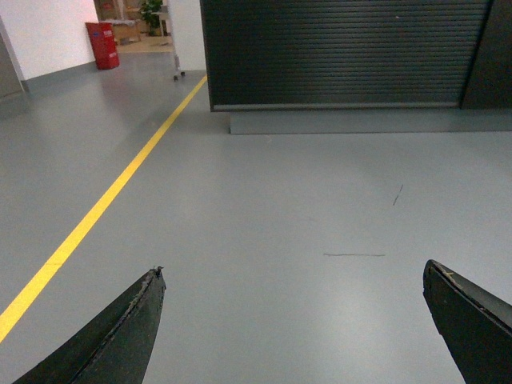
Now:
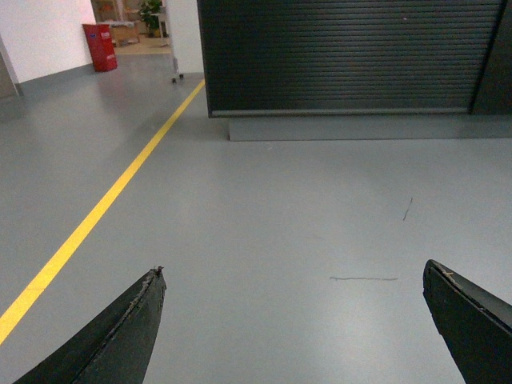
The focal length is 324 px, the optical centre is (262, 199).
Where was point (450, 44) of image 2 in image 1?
[441, 41]
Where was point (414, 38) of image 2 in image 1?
[406, 35]
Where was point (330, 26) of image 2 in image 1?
[326, 24]
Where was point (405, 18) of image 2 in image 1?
[397, 16]
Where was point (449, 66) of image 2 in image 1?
[439, 62]
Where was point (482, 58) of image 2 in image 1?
[471, 55]
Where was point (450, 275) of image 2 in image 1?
on the gripper
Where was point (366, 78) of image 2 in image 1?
[360, 74]
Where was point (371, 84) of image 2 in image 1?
[365, 80]
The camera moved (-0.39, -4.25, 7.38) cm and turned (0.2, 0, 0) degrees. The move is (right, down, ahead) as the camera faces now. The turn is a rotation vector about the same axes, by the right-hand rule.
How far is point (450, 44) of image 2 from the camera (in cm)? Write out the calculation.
In image 1: (441, 41)
Lens distortion: small
Corrected for the turn = (441, 41) rotated by (-0.2, 0, 0) degrees = (441, 42)
Disparity in x = 441 - 450 = -9 px, too small to triangulate
Depth by eye ≈ 146.3 cm
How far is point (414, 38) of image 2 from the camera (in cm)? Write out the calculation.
In image 1: (406, 35)
Lens distortion: small
Corrected for the turn = (406, 35) rotated by (-0.2, 0, 0) degrees = (406, 36)
Disparity in x = 406 - 414 = -8 px, too small to triangulate
Depth by eye ≈ 145.0 cm
